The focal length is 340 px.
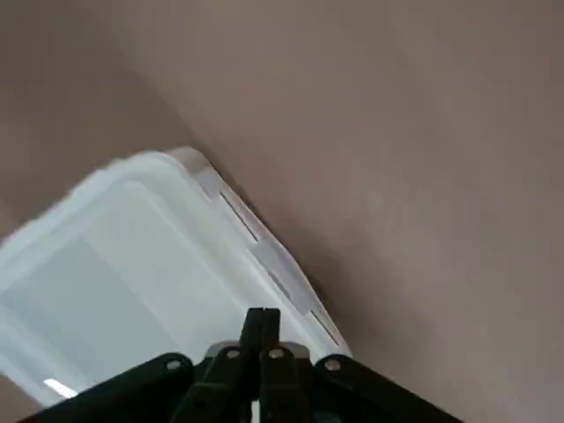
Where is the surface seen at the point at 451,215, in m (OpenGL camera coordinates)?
(0.160, 0.001, -0.323)

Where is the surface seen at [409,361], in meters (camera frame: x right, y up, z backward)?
(0.138, -0.160, -0.373)

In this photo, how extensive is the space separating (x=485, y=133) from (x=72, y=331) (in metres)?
0.371

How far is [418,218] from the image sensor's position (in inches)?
12.66

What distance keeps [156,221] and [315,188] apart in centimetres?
14.1

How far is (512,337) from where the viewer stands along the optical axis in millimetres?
373

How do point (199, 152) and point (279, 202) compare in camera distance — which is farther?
point (279, 202)

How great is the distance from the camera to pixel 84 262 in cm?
28.8

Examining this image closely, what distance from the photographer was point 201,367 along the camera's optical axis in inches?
4.21

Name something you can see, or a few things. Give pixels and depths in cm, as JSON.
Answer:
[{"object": "lid", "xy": [123, 272], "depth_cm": 30.6}]

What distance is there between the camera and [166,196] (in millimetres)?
173

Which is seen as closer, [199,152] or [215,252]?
[215,252]

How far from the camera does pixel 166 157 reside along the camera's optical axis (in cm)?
18.2

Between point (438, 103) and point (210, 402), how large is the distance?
294 millimetres

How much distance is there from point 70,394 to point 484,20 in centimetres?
40.6

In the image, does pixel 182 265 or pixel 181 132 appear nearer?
pixel 181 132

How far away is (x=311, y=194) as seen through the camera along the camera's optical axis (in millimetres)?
307

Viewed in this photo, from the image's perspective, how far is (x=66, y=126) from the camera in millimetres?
276
